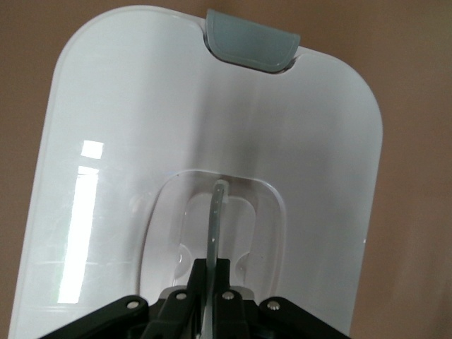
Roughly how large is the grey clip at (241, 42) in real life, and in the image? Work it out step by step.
Actual size ≈ 6.4 cm
Edge pixels: (206, 32), (292, 57)
Size in pixels = √((292 − 206)² + (57 − 32)²) = 90 px
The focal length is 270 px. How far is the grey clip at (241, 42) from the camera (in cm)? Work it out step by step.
Distance = focal length × actual size / size in pixels = 270 × 6.4 / 90 = 19.2 cm
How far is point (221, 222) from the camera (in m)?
0.20
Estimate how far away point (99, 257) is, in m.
0.18
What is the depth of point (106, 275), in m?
0.18
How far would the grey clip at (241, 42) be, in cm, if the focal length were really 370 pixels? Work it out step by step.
Distance = focal length × actual size / size in pixels = 370 × 6.4 / 90 = 26.3 cm
